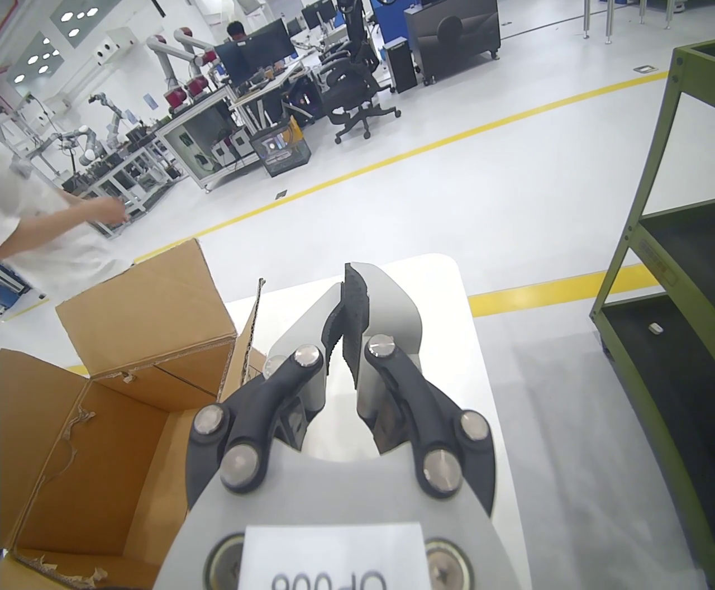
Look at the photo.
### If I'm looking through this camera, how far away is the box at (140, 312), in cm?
Approximately 33.6 centimetres.

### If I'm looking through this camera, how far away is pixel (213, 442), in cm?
Approximately 6.5 centimetres.

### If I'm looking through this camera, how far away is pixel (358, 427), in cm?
Approximately 35.2 centimetres.

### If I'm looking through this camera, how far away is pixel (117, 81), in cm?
Approximately 450.8 centimetres.

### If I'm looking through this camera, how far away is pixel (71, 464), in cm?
Approximately 34.5 centimetres.

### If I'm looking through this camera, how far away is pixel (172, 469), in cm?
Approximately 42.1 centimetres.

